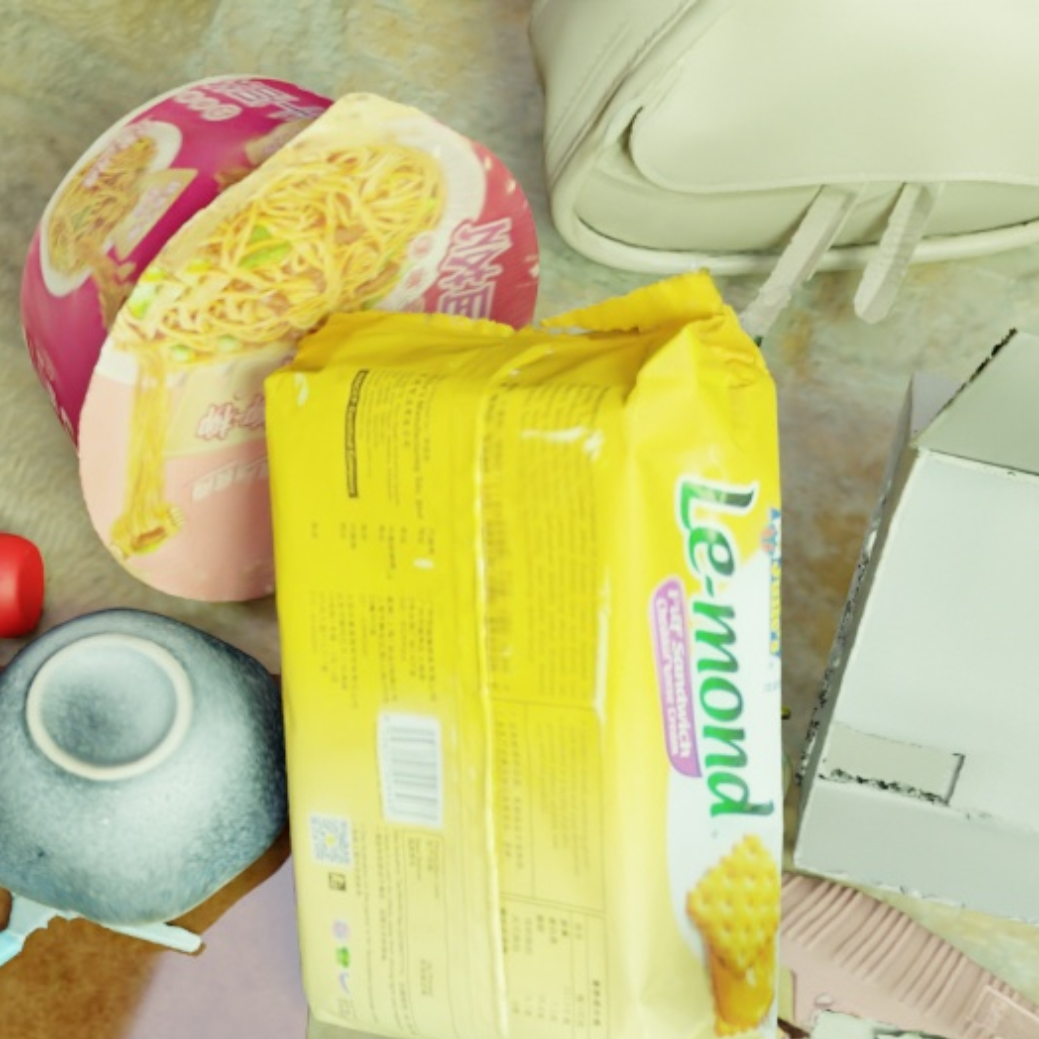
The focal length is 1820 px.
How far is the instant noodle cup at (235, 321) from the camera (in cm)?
60.4
